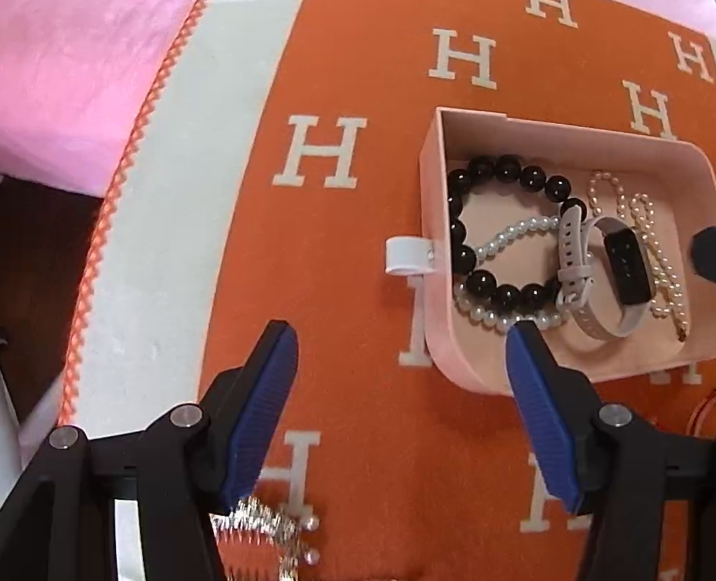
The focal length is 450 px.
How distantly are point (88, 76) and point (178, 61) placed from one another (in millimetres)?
265

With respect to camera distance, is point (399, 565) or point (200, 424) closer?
point (200, 424)

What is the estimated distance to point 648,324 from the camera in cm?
22.4

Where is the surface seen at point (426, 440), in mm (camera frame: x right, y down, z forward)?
(32, 76, 212)

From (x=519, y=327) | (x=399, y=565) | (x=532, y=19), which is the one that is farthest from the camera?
(x=532, y=19)

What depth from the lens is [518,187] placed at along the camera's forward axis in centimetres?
23.6

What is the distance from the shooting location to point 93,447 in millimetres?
78

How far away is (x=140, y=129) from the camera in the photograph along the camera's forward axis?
0.238 metres

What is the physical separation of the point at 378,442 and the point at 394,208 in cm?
12.2

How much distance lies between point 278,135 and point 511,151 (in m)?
0.131

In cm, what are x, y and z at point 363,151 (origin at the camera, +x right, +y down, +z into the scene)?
(0.2, -7.7, 24.2)

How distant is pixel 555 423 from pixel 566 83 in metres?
0.266

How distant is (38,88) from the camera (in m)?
0.408

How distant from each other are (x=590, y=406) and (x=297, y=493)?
0.535 feet

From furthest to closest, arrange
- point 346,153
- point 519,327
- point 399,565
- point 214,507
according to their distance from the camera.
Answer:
point 346,153, point 399,565, point 519,327, point 214,507

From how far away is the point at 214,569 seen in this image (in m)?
0.055

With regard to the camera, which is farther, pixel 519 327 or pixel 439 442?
pixel 439 442

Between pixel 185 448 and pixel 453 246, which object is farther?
pixel 453 246

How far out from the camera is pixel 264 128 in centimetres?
24.3

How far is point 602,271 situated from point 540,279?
42 mm

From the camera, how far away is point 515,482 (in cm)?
20.8

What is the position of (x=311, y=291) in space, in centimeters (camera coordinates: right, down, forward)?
(-2.3, 0.1, 22.5)

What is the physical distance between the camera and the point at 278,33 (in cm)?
25.8
